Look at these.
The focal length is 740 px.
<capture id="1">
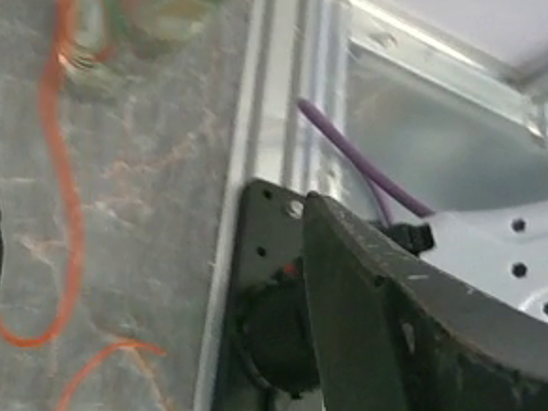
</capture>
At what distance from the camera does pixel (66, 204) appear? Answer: The depth of pixel (66, 204) is 41.6 cm.
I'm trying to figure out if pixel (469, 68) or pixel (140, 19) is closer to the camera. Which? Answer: Between pixel (469, 68) and pixel (140, 19), the lens is nearest to pixel (140, 19).
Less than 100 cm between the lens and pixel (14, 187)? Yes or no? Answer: Yes
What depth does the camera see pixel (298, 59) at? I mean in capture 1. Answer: Along the camera's viewing axis, pixel (298, 59) is 56.1 cm out.
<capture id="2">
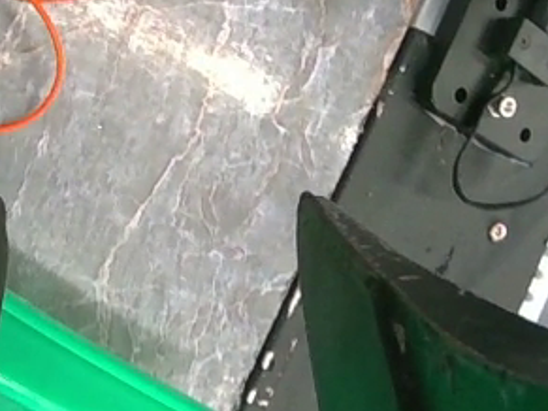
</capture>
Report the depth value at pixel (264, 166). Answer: Along the camera's viewing axis, pixel (264, 166) is 27.6 cm out.
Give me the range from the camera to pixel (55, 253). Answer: In camera coordinates, pixel (55, 253) has a depth of 24.3 cm.
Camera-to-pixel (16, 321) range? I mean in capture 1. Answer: Looking through the camera, pixel (16, 321) is about 38.1 cm away.
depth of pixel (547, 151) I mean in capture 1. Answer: Pixel (547, 151) lies at roughly 69.6 cm from the camera.
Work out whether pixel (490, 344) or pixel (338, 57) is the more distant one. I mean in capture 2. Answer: Ranking pixel (490, 344) and pixel (338, 57) by depth, the farther comes out as pixel (338, 57).
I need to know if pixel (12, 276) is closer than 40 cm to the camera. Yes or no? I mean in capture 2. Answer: Yes
